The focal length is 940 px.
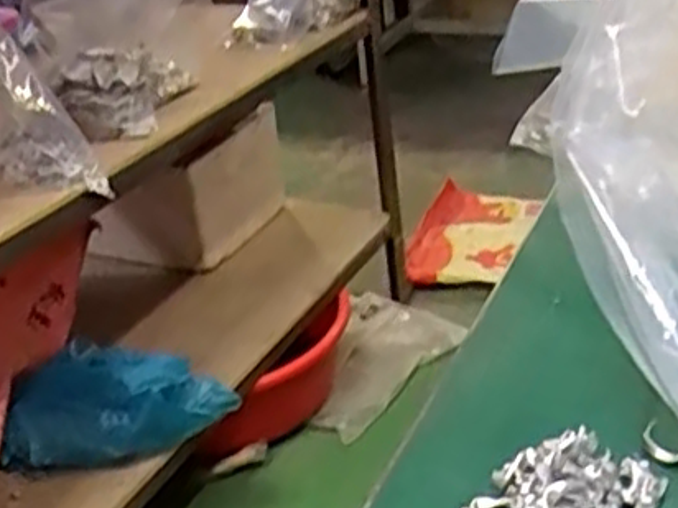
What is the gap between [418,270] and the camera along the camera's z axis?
186.5cm

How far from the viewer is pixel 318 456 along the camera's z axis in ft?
4.75

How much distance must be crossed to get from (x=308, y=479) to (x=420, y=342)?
0.37 metres

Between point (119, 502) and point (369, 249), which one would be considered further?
point (369, 249)

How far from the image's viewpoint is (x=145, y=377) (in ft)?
3.73

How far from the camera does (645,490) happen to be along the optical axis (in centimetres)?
33.2

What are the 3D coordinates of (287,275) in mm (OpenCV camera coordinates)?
(-90, 37, 1634)

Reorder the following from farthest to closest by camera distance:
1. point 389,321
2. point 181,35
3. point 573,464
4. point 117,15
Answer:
point 389,321
point 117,15
point 181,35
point 573,464

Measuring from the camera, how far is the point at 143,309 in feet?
5.33

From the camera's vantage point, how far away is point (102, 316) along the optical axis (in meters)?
1.63

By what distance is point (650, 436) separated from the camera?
360mm

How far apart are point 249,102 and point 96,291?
42.5 centimetres

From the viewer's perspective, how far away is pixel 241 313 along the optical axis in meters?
1.58

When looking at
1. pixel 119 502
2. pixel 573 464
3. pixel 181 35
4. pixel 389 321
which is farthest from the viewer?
pixel 389 321

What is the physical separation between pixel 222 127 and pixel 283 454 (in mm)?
559

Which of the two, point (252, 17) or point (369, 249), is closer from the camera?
point (252, 17)

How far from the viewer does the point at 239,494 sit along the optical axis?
138.3 cm

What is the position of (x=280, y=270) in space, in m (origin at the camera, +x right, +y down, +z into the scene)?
(-0.103, 0.029, 1.652)

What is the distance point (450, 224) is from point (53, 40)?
110.8 cm

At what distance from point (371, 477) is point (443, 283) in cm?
51.8

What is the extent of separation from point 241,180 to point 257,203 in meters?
0.08

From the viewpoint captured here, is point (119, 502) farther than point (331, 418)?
No

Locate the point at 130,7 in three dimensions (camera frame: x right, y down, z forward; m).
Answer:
(-0.355, -0.420, 1.590)
